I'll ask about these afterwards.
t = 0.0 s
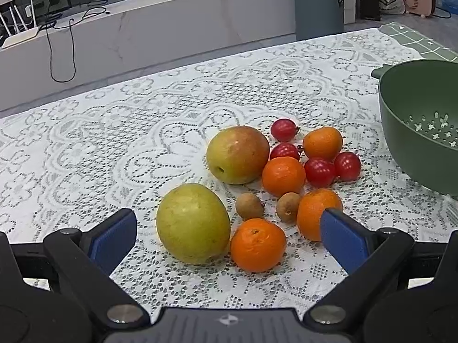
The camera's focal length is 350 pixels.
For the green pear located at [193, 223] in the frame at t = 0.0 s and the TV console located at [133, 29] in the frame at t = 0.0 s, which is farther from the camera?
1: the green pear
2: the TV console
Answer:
2
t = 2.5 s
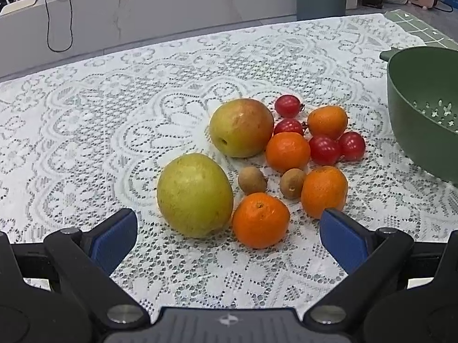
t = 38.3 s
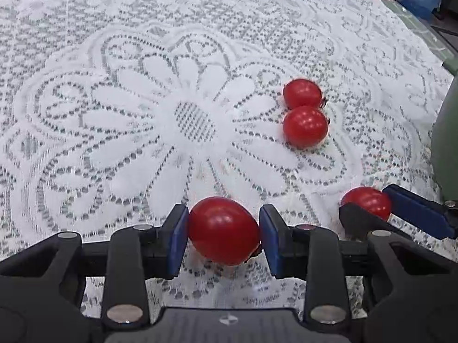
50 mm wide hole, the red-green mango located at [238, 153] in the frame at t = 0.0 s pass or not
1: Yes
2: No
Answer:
2
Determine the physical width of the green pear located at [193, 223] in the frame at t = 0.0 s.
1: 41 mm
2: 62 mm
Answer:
2
